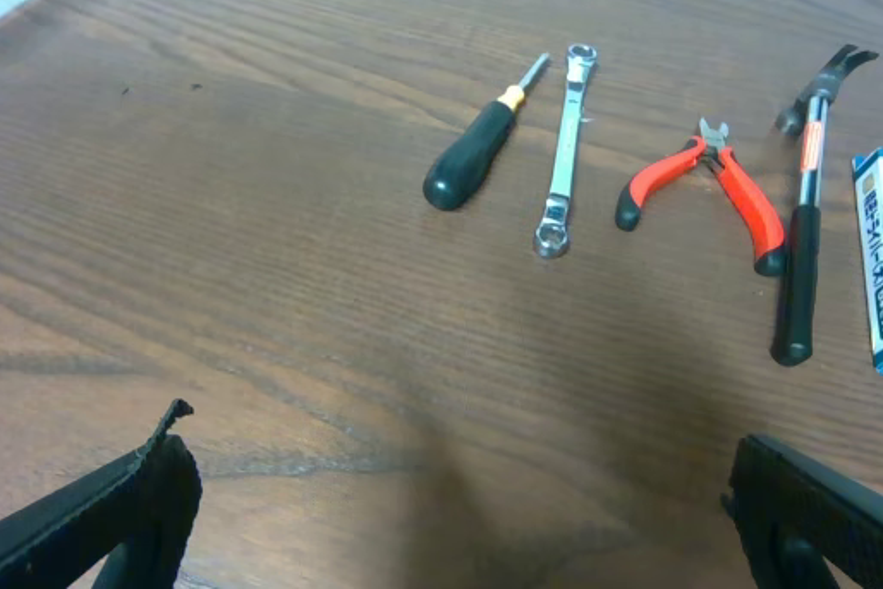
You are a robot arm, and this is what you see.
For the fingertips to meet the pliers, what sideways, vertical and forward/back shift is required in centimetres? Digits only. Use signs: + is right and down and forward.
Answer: [13.5, -0.9, 23.7]
